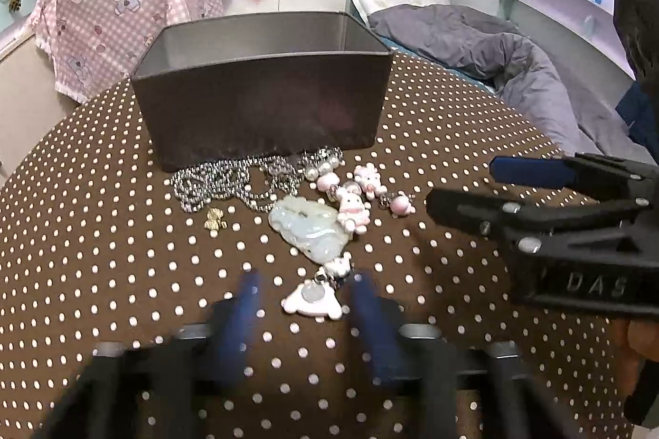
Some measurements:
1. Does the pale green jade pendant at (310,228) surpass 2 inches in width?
Nope
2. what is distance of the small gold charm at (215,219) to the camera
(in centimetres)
14.6 centimetres
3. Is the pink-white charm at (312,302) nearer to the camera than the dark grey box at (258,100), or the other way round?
The pink-white charm
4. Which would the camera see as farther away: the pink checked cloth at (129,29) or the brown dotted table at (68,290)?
The pink checked cloth
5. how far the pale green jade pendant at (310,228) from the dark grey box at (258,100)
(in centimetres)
7.2 centimetres
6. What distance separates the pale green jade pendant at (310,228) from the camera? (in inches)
5.6 inches
